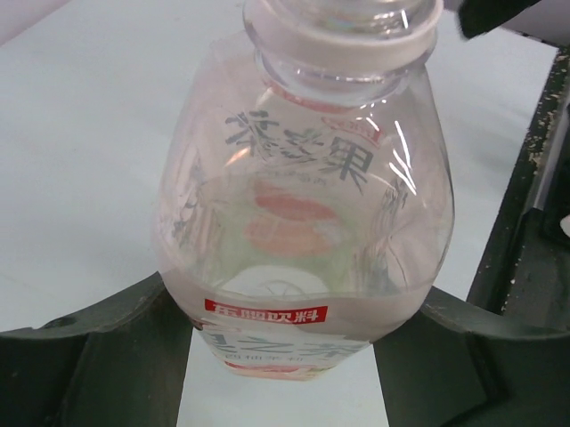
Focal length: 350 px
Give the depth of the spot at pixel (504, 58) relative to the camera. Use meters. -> 0.502
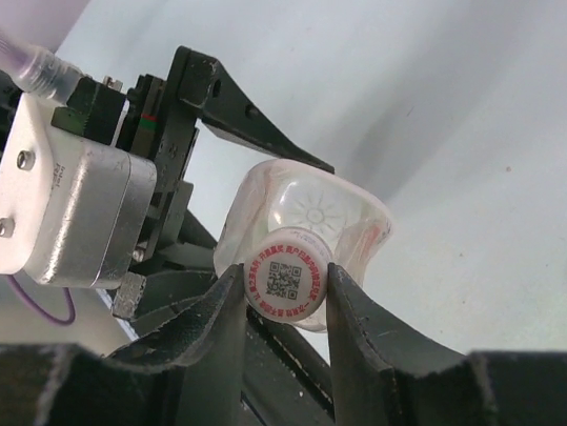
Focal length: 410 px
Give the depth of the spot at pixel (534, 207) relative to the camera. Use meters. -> 0.351
